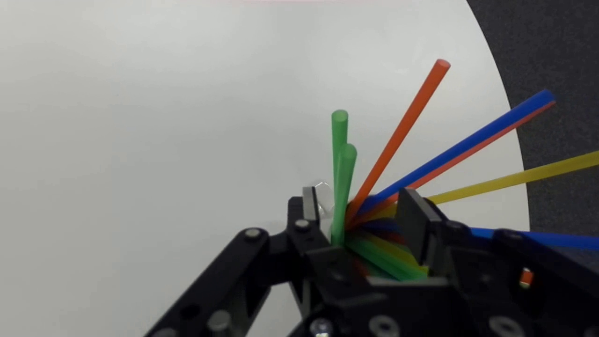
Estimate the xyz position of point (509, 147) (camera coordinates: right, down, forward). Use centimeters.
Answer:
(32.6, -3.1, 48.6)

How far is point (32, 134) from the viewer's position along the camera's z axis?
0.999ft

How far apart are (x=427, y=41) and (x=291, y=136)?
0.872 feet

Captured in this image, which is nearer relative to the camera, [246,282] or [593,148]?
[246,282]

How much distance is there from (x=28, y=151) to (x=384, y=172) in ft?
1.259

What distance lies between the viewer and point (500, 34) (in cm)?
161.2

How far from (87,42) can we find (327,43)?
0.905 feet

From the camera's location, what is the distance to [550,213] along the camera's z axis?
150.6 cm

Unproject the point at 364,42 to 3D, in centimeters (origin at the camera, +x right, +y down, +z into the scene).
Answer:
(9.6, -17.2, 44.1)

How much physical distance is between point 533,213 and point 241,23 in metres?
1.634

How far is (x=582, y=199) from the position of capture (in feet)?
5.205

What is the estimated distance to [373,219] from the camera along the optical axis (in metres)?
0.299

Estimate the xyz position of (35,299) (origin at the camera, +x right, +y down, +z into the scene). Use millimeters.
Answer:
(-229, 116, 284)

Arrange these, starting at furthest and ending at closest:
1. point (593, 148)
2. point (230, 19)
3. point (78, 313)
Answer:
point (593, 148)
point (230, 19)
point (78, 313)

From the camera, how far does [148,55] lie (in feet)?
1.149

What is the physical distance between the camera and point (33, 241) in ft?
0.953

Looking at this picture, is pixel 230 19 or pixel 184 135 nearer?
pixel 184 135

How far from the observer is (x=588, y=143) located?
1664mm

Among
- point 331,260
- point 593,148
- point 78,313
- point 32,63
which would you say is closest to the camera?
point 331,260

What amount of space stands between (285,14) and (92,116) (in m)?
0.256

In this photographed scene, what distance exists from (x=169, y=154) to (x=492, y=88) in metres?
0.480

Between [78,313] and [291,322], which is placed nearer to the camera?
[78,313]

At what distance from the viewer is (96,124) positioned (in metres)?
0.323
